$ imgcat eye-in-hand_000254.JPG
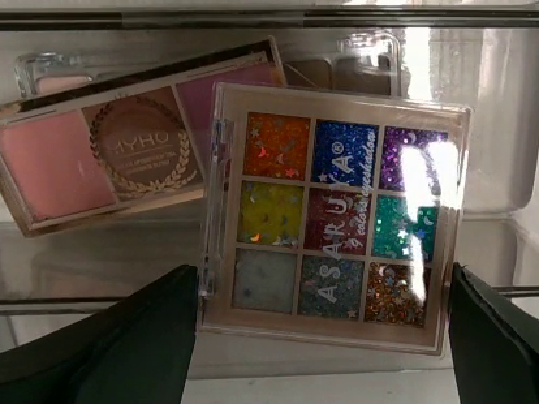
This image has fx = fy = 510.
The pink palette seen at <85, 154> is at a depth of 172 mm.
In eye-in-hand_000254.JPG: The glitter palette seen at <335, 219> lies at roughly 138 mm from the camera.
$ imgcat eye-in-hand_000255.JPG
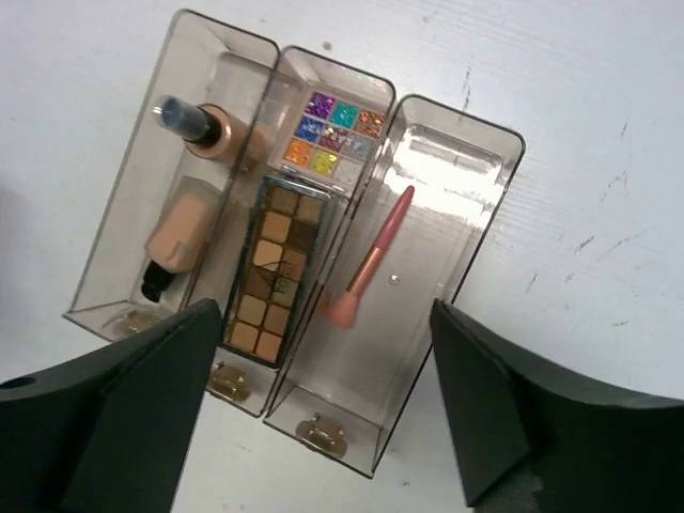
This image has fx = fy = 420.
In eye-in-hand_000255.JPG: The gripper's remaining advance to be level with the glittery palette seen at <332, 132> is 179 mm.
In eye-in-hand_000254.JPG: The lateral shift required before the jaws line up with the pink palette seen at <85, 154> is 82 mm to the left.
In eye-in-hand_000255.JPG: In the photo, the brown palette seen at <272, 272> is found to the left of the gripper.
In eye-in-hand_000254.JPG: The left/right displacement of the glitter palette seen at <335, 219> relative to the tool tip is 4 mm to the right.
